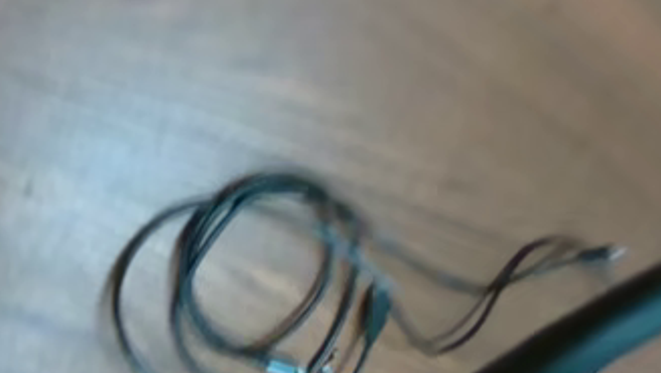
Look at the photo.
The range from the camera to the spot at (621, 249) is 60.4 centimeters.
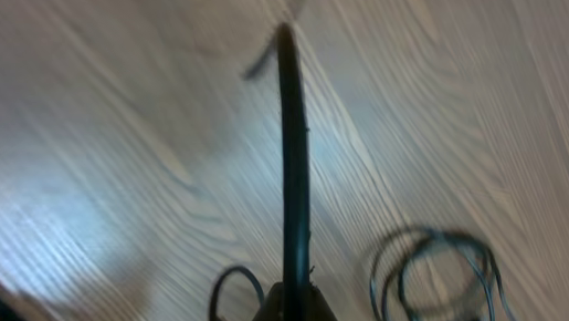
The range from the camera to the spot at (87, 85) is 31.5 centimeters.
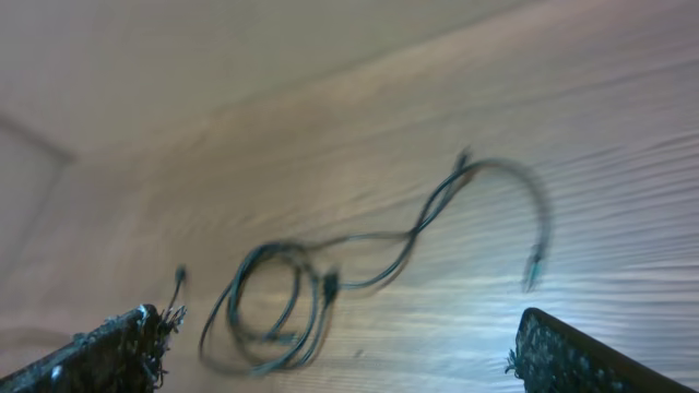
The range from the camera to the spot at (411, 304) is 36.6 centimeters.
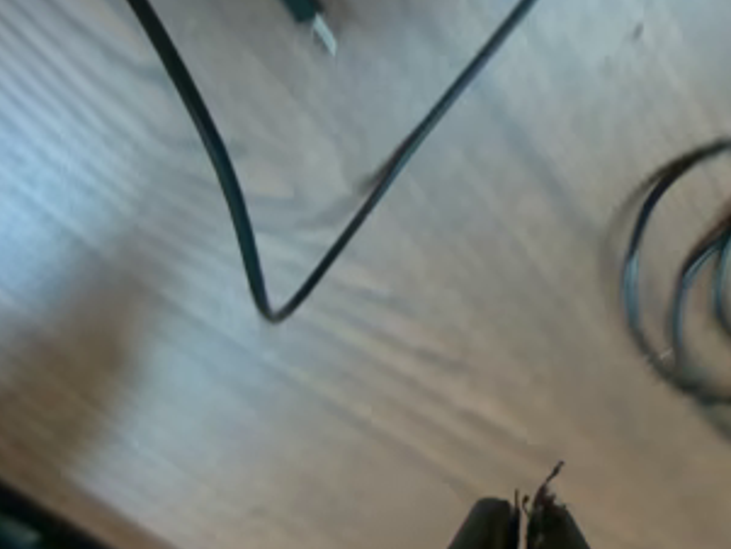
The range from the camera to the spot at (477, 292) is 35.7 centimeters.
